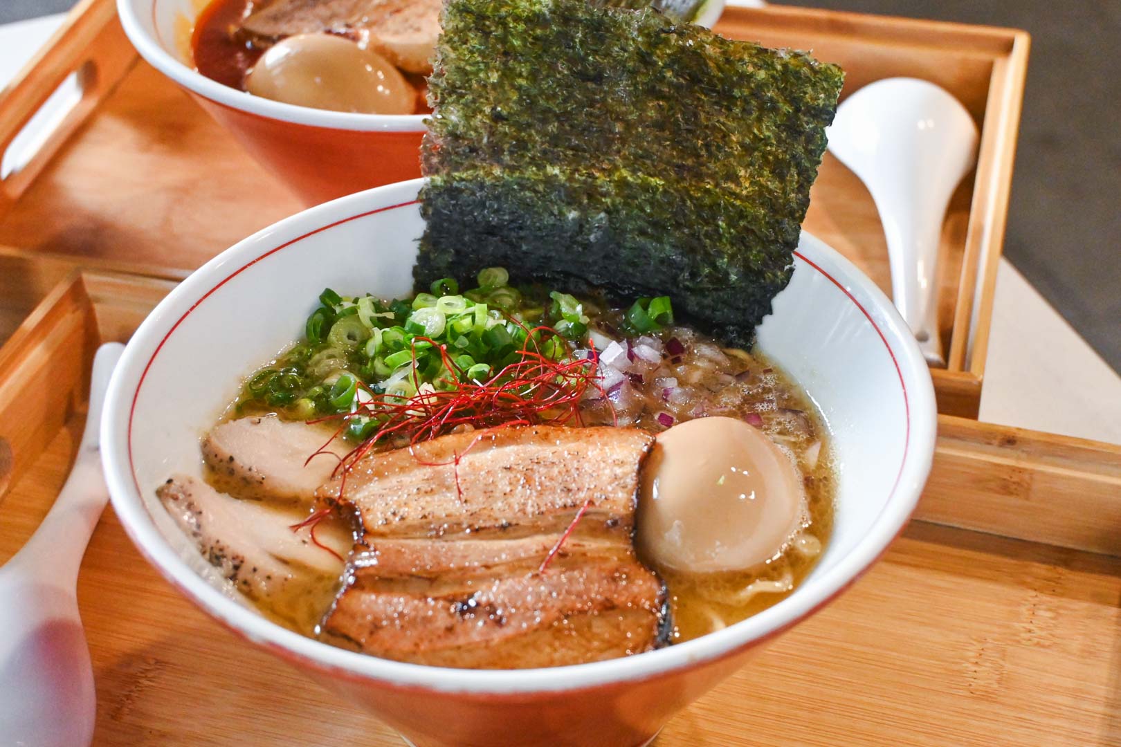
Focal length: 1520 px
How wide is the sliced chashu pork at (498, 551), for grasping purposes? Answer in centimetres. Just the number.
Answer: 7.0
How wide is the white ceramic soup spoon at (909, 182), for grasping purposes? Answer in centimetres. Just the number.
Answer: 4.2
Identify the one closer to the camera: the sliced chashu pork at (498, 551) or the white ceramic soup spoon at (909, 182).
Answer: sliced chashu pork
